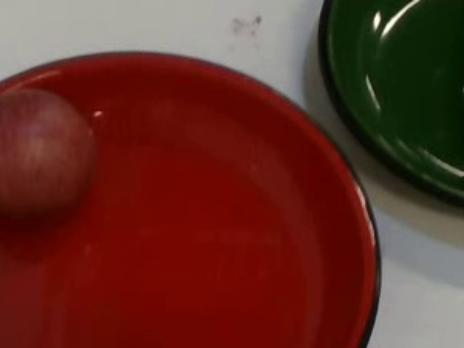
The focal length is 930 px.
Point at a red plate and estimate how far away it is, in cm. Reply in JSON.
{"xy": [209, 319], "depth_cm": 45.8}
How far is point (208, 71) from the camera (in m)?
0.49
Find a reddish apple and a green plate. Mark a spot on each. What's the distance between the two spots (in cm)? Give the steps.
Reddish apple: at (25, 152), depth ≈ 45.0 cm
Green plate: at (412, 58), depth ≈ 53.8 cm
Gap in the image plane ≈ 21.1 cm
Depth gap = 53.8 - 45.0 = 8.8 cm
Total distance = √(gap in the image plane² + depth gap²) = √(21.1² + 8.8²) = 22.9 cm
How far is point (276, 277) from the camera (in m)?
0.47
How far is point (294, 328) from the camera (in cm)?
45.3
